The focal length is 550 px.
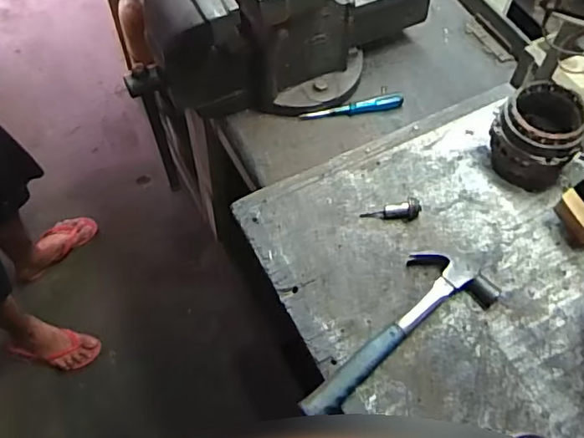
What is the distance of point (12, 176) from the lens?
1.352 m

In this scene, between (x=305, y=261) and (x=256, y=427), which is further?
(x=256, y=427)

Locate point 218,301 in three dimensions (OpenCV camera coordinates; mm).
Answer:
(-227, 256, 1708)

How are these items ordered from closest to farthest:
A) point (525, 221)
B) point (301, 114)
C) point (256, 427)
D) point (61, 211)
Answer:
point (525, 221), point (301, 114), point (256, 427), point (61, 211)

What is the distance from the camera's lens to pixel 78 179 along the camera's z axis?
1969 millimetres

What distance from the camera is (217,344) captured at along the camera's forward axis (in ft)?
5.393

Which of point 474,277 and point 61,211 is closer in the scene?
point 474,277

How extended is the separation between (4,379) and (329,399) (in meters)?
1.250

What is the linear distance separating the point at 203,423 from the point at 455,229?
1035 mm

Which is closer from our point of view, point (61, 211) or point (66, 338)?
point (66, 338)

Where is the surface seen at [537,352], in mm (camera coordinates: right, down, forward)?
(348, 189, 779)

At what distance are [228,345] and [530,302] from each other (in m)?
1.019

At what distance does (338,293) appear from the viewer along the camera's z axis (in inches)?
32.56

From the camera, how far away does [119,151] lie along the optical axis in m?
2.037

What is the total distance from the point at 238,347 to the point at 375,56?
938 mm

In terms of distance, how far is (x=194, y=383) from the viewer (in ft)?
5.292

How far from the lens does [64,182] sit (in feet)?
6.395

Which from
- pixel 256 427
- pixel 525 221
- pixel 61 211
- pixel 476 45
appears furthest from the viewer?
pixel 61 211

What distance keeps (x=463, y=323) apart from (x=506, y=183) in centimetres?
27.5

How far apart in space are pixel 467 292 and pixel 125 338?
117.0cm

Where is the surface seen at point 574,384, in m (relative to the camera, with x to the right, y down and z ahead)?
(0.389, 0.229, 0.758)

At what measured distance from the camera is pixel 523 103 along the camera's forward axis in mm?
1003

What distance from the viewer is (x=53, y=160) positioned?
1972 millimetres
